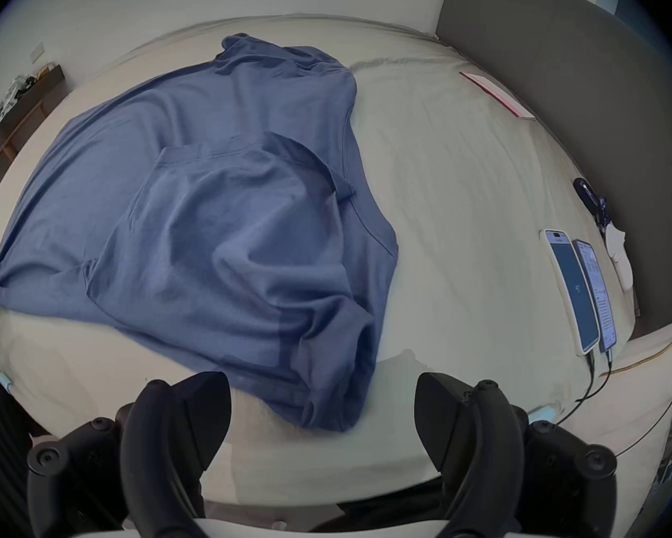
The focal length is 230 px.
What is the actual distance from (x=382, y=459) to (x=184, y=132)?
0.356m

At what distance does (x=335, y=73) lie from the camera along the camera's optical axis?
29.1 cm

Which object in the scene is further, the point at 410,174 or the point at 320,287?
the point at 410,174

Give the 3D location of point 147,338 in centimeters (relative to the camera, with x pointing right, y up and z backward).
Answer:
(-12.8, -4.7, -12.0)

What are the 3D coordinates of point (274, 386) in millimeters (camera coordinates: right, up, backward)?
(-34, -67, -119)

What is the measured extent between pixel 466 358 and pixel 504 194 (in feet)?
0.655

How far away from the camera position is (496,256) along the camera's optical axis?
0.603ft

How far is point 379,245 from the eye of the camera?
168 mm

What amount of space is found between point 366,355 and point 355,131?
0.721ft

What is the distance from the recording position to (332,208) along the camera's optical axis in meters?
0.173

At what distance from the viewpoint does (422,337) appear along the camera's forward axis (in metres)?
0.148

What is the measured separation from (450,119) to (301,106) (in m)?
0.217

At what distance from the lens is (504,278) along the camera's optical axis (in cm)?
17.6

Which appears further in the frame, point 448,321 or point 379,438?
point 448,321

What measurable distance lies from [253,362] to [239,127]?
0.229 meters

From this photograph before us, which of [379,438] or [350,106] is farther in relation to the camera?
[350,106]

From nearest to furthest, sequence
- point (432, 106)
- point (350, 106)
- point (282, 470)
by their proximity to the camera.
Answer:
1. point (282, 470)
2. point (350, 106)
3. point (432, 106)

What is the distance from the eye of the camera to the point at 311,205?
165 millimetres

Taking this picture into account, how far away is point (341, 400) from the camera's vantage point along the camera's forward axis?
0.120m

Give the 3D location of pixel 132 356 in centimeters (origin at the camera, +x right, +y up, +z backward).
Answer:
(-14.5, -6.3, -11.5)

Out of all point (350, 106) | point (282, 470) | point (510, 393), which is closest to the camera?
point (282, 470)

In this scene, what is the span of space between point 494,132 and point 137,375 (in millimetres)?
538

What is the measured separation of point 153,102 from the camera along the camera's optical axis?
230mm
